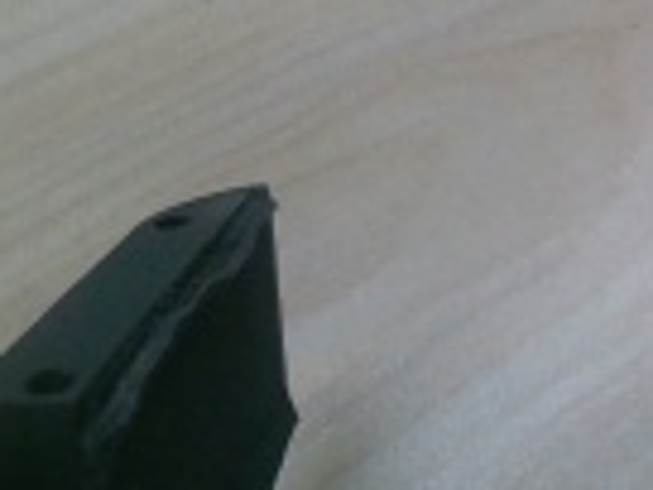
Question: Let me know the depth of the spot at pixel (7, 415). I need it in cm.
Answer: 6.9cm

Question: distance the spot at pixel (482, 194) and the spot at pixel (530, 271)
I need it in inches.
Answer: 0.5in

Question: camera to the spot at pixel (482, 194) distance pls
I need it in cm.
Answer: 13.9cm

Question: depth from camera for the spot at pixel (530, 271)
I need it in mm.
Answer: 133mm

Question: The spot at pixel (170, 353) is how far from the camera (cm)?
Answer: 7.6cm

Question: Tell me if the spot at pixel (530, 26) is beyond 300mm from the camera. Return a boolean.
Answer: false

